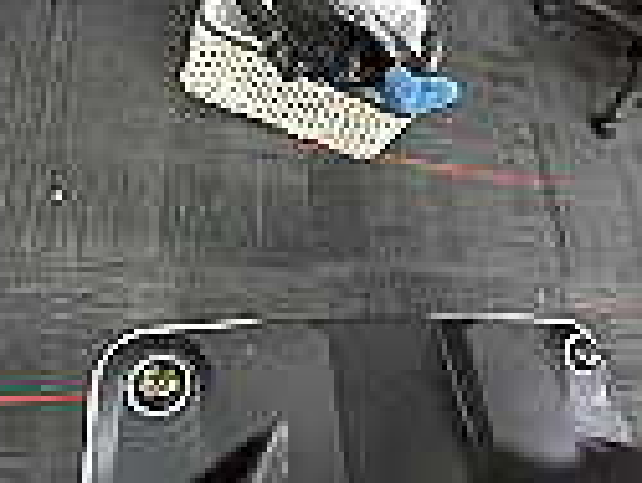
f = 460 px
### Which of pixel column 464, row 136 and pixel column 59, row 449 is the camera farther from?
Pixel column 464, row 136

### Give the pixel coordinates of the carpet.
column 110, row 192

